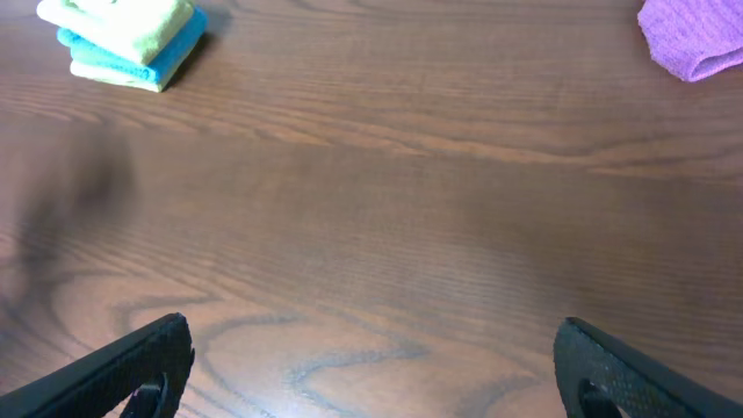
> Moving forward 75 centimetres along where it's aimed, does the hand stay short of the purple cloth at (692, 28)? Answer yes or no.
no
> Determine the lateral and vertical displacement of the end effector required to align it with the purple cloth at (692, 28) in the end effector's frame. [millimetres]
right by 295 millimetres, up by 78 millimetres
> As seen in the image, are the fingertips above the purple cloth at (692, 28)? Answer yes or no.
no
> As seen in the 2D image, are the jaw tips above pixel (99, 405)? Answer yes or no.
yes
